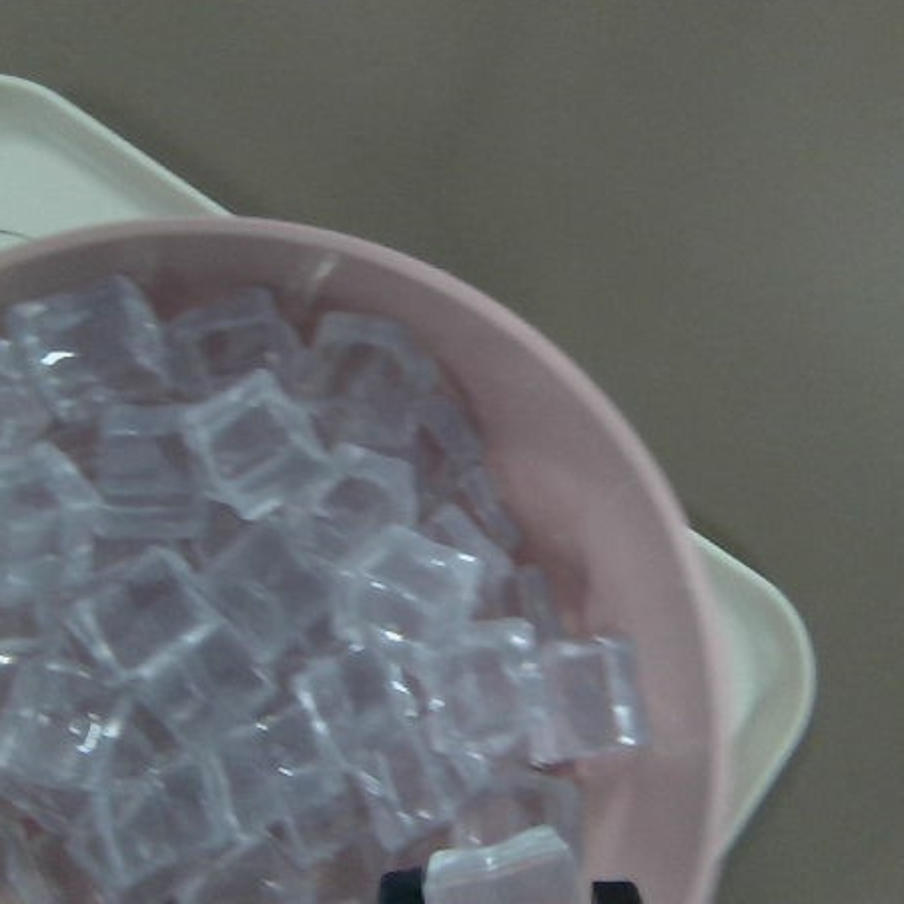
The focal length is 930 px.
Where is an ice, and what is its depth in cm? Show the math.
Location: (91, 343)
Edge pixels: (26, 369), (161, 330)
Span in the image = sqrt((161 - 26)**2 + (369 - 330)**2) = 141 px
Physical span ~ 2.8 cm
Distance from the camera = focal length * physical span / span in the image = 930 * 2.8 / 141 = 18.5 cm
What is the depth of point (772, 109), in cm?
29.0
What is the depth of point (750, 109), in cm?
28.9
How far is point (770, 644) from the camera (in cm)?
27.6
